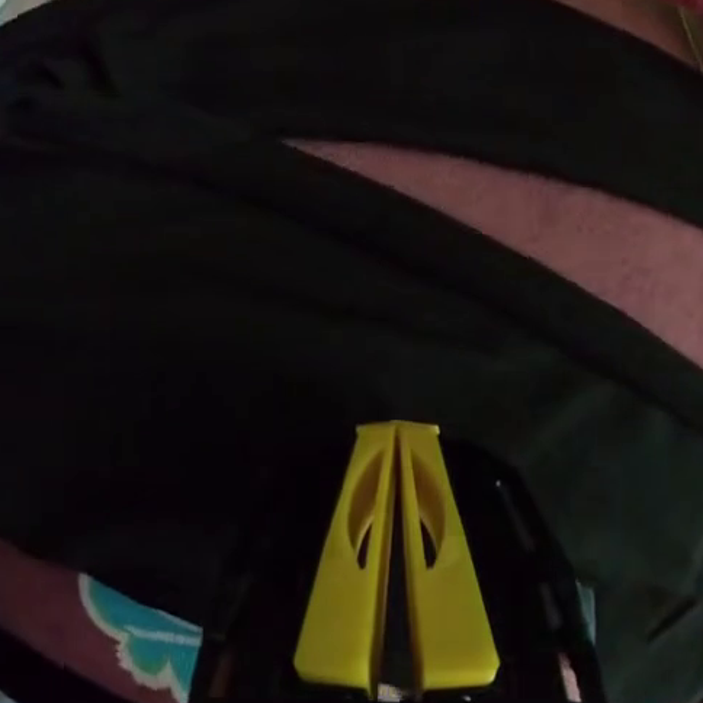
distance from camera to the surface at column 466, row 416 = 24cm
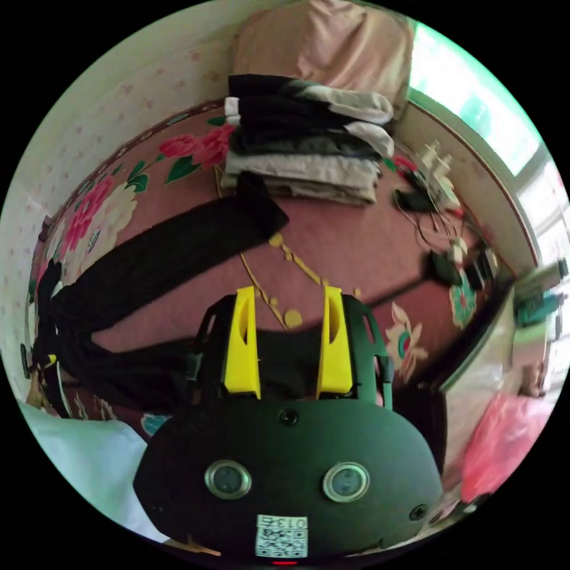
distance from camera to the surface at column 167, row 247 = 44cm
